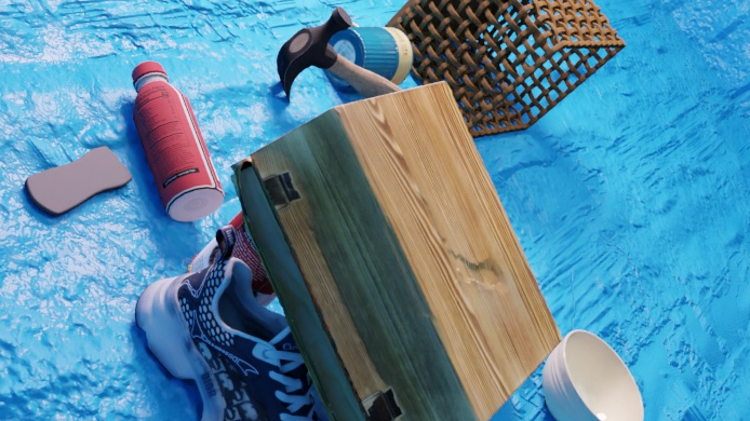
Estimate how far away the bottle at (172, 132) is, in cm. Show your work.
Opposite edges: (142, 62), (200, 218)
Real size across the line of sight ≈ 17.2 cm
Size in the image = √((200 − 142)² + (218 − 62)²) = 166 px
Focal length ≈ 990 px
Depth = focal length × real size ÷ size in the image = 990 × 17.2 ÷ 166 = 102.6 cm
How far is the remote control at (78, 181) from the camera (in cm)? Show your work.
Opposite edges: (33, 201), (121, 162)
Real size across the line of sight ≈ 9.2 cm
Size in the image = √((121 − 33)² + (201 − 162)²) = 96 px
Depth = focal length × real size ÷ size in the image = 990 × 9.2 ÷ 96 = 94.9 cm
